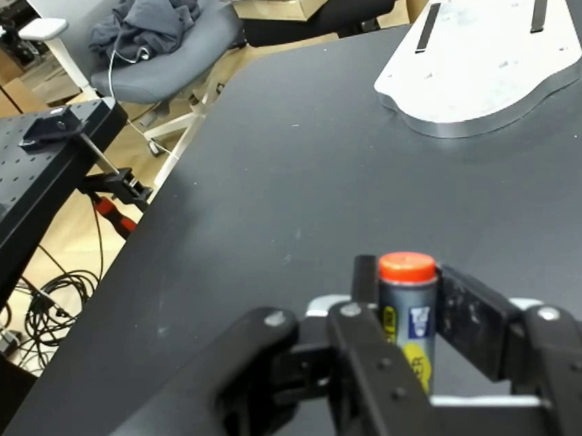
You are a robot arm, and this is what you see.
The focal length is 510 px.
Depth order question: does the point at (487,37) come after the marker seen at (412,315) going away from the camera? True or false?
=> True.
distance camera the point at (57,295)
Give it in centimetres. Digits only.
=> 148.0
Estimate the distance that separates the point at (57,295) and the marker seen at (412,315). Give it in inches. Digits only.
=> 60.5
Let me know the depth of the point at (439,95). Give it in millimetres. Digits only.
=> 459
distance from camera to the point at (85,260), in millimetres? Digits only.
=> 1832
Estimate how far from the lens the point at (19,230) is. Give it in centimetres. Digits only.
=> 51.7
